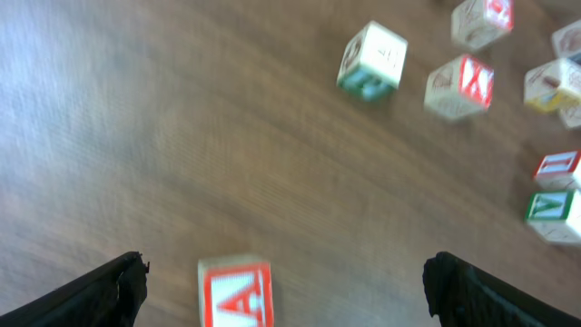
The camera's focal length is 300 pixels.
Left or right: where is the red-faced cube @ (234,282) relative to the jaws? Pretty sure it's left.
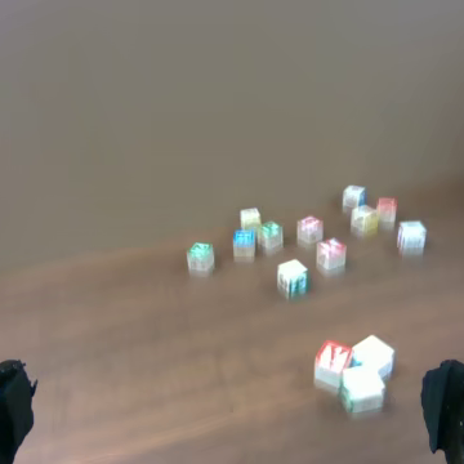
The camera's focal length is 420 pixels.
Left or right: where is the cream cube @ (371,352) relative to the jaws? Pretty sure it's right.
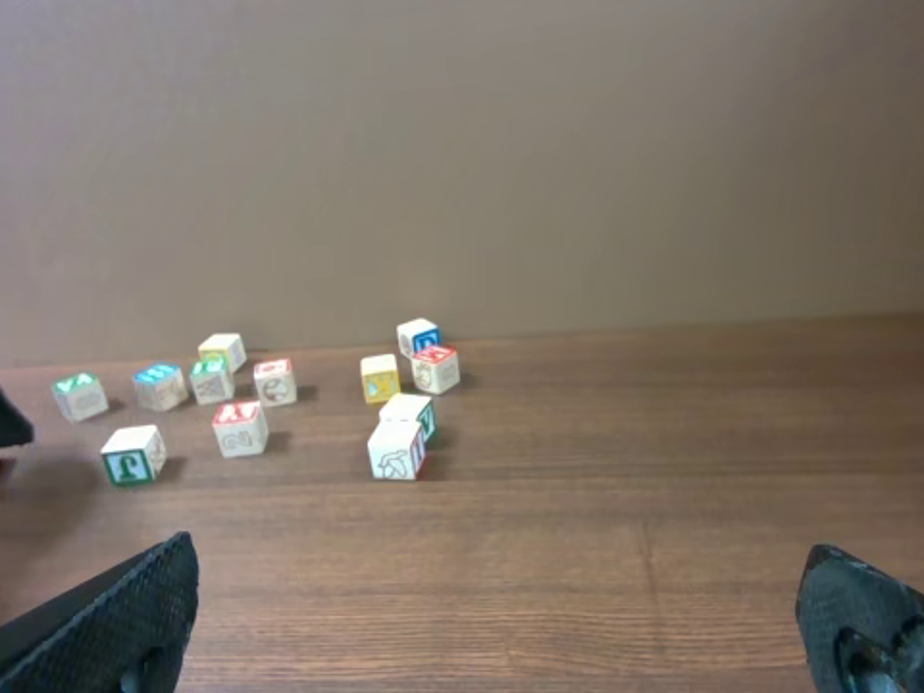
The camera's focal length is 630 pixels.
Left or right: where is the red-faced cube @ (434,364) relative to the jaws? Pretty sure it's left.
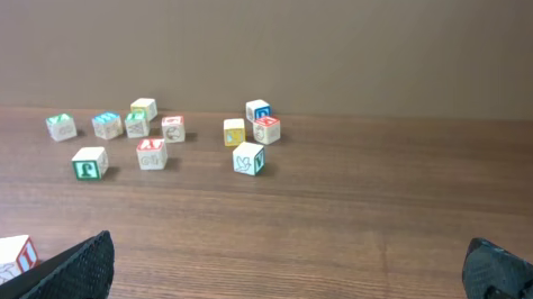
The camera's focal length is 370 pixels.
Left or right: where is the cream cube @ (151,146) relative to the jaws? Pretty sure it's left.
